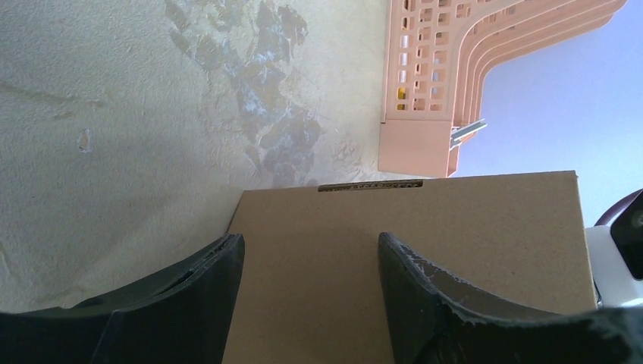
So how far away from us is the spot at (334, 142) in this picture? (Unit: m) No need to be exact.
approx. 0.32 m
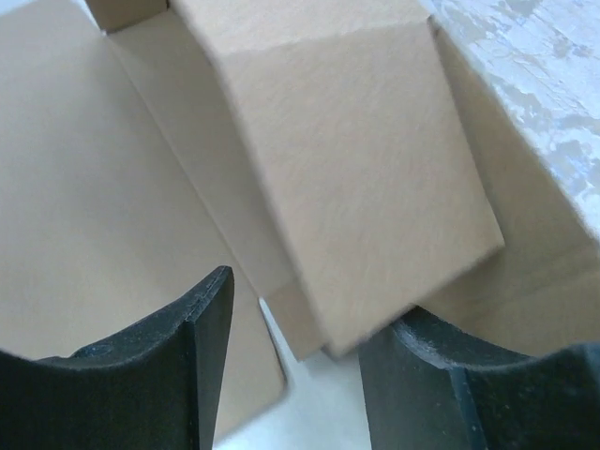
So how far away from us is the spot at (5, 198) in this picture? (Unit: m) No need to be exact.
approx. 0.28 m
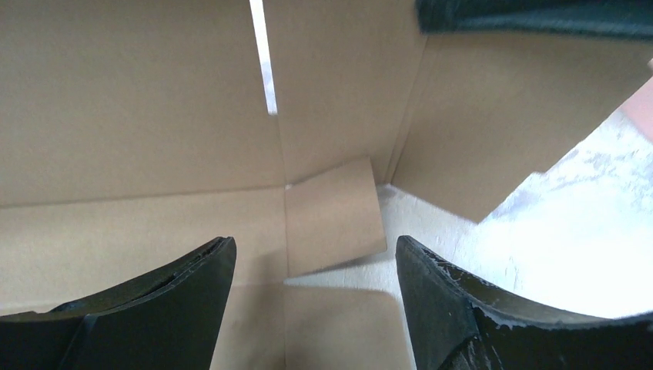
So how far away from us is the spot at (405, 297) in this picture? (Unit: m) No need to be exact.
approx. 0.13 m
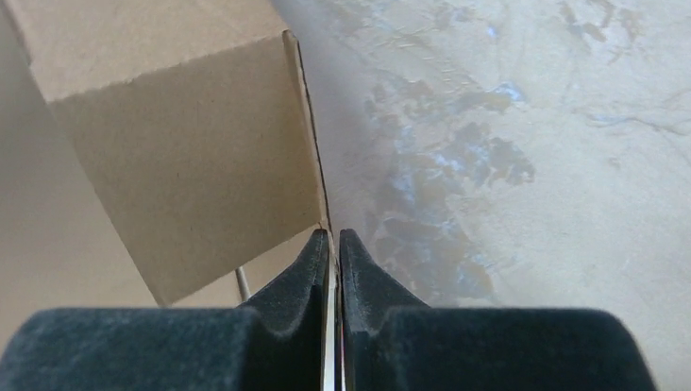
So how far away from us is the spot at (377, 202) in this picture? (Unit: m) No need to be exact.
approx. 0.28 m
